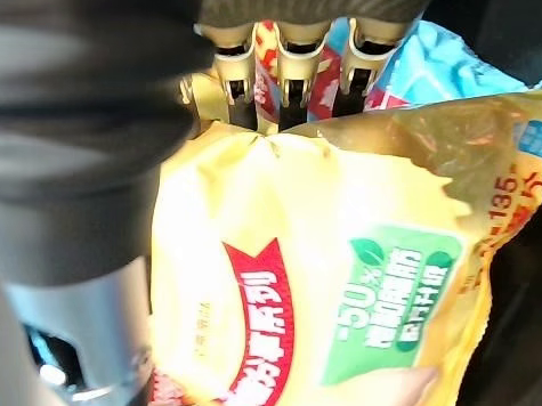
Prompt: camera to the spot at 177,137 distance pls
Response: Around 6.0 centimetres.

Prompt: Tell me the distance from the viewpoint to the spot at 535,285.
Response: The depth is 15.7 centimetres.

Prompt: For this image, determine the depth of the spot at 454,149.
Response: Estimated at 12.2 centimetres.

Prompt: The spot at 147,114 is how far from the camera?
Response: 5.6 centimetres from the camera.

Prompt: The spot at 334,378 — depth?
Response: I'd say 11.6 centimetres.

Prompt: Could you estimate how far the spot at 320,184 is from the camera?
Response: 11.0 centimetres or so.

Prompt: How far apart are the spot at 535,285 and the spot at 147,114 in real space, point to point?
Response: They're about 17.0 centimetres apart.

Prompt: Give the depth of the spot at 365,335 relative to the camera.
Response: 11.3 centimetres.

